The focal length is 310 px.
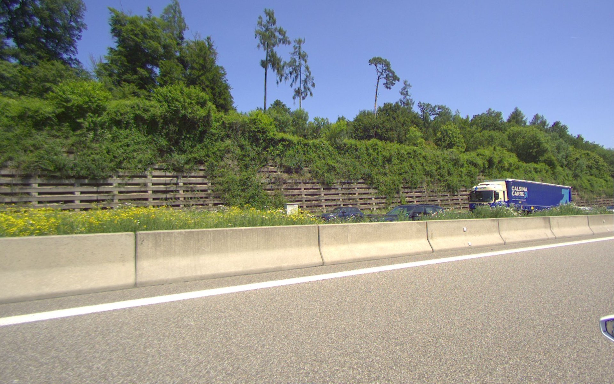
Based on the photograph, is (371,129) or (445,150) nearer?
(445,150)

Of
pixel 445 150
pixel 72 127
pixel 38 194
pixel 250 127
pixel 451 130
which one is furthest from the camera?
pixel 451 130

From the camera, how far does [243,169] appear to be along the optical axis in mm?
30287

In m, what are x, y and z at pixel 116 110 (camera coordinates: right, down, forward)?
(-15.40, -6.45, 25.15)

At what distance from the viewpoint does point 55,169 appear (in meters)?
22.6

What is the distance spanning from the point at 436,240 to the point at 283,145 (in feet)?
84.4

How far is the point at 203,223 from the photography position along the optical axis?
649 centimetres

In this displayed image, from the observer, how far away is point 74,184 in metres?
23.3

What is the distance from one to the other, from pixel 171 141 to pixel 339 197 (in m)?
17.9

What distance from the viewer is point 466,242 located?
9236mm

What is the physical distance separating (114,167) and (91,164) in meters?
1.52

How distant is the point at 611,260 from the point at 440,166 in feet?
133

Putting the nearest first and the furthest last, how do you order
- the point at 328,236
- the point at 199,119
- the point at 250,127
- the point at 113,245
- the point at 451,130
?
the point at 113,245, the point at 328,236, the point at 199,119, the point at 250,127, the point at 451,130

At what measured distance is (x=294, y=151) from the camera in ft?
111

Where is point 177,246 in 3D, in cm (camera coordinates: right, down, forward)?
(-227, 85, 539)

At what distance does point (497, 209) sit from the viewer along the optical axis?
11223 mm

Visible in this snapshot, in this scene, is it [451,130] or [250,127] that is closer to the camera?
[250,127]

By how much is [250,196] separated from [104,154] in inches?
475

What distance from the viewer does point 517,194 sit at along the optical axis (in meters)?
32.2

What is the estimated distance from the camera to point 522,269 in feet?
21.0

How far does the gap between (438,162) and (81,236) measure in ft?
151

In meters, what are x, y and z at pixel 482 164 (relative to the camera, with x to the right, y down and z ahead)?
(28.23, -4.70, 51.45)
